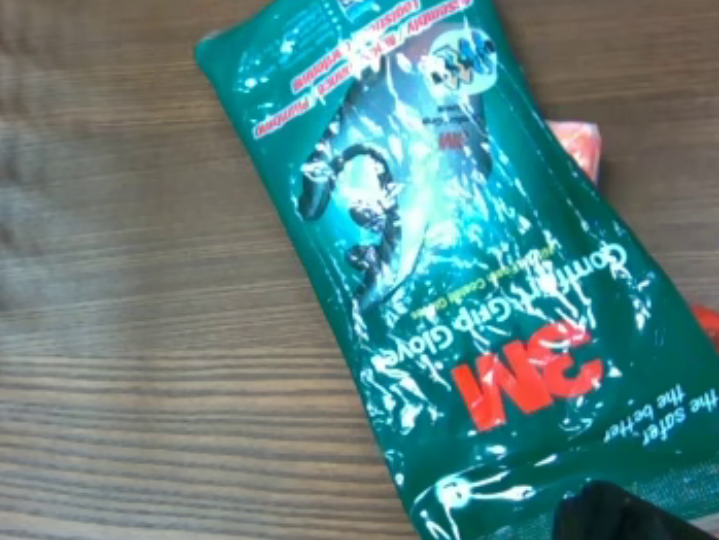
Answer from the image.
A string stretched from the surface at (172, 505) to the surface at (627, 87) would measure 12.0 inches.
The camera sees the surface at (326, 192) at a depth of 12.5 inches.
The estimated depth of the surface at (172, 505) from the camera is 12.4 inches.
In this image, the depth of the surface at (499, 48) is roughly 11.9 inches.
